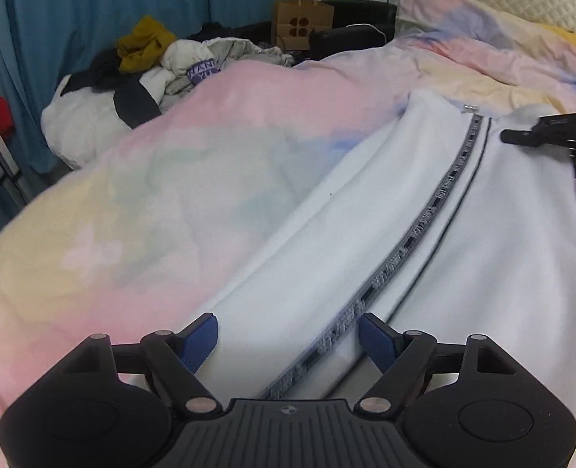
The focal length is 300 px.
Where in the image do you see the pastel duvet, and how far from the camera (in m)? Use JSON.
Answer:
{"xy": [175, 177], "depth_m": 0.290}

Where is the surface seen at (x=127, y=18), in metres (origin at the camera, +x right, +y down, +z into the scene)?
(-0.722, -0.989, 0.951)

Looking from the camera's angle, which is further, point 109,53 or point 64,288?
point 109,53

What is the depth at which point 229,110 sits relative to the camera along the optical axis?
362 mm

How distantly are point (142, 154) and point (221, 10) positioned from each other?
4.692ft

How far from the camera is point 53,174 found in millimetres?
966

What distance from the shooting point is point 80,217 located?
0.895ft

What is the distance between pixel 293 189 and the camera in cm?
27.1

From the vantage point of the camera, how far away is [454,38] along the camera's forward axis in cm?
65.5

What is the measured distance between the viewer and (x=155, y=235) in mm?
247

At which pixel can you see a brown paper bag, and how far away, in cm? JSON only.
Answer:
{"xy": [302, 19], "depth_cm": 127.5}

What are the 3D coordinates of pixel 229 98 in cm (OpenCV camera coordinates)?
(-8.2, -19.0, 38.4)

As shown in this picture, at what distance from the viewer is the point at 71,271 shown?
231 mm

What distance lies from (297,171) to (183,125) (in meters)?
0.18

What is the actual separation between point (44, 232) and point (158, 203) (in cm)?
15.5

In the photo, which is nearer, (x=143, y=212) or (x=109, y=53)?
(x=143, y=212)

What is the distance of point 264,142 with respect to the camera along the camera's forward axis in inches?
12.44

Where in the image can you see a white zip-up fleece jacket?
(425,225)

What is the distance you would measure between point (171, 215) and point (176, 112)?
0.699ft

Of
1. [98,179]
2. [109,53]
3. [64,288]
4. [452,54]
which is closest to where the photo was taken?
[64,288]
